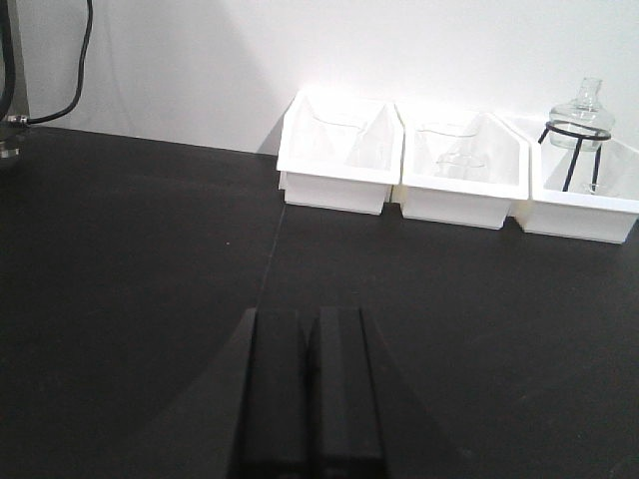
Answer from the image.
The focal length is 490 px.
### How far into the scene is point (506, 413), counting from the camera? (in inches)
~14.0 inches

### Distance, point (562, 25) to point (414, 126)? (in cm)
~27.1 centimeters

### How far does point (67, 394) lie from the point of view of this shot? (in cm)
~33.0 centimeters

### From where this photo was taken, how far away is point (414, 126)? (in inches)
~28.5 inches

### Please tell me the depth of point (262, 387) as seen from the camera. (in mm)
~88 millimeters

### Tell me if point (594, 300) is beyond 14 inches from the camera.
yep

